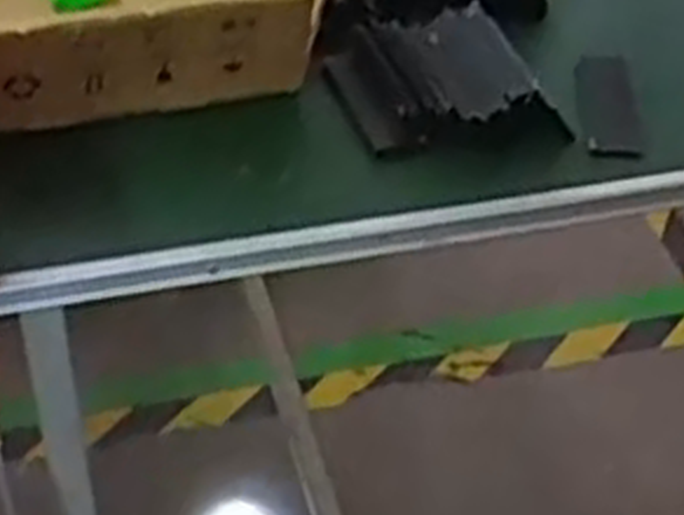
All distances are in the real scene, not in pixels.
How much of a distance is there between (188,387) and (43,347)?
34.69 inches

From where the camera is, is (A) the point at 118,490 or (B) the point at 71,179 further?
(A) the point at 118,490

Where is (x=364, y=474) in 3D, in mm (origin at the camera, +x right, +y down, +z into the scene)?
(26, 260, 1659)

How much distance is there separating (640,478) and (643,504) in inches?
1.30

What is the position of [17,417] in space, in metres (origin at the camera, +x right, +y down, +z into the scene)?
(-0.210, 0.104, 0.885)

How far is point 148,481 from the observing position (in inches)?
60.73

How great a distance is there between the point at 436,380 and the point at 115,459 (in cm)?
42.1

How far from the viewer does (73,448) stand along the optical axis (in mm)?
875

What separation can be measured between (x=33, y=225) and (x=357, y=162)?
187mm

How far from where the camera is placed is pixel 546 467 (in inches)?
67.71

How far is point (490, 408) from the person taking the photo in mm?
1727

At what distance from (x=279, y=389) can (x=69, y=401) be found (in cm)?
85.2

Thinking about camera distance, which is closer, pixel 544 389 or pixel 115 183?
pixel 115 183

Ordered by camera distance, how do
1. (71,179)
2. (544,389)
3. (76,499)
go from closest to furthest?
1. (71,179)
2. (76,499)
3. (544,389)

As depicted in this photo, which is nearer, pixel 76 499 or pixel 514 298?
pixel 76 499

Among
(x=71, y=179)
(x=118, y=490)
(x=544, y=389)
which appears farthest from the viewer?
(x=544, y=389)

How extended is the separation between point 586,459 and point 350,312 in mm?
347

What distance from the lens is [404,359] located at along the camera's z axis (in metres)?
1.736

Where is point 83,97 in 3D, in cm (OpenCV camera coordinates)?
(-14.6, -9.0, 77.5)

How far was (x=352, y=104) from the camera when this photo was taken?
2.691 ft

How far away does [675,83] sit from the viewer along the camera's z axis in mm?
1269

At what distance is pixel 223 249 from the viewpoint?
2.397ft

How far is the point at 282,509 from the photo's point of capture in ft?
5.091
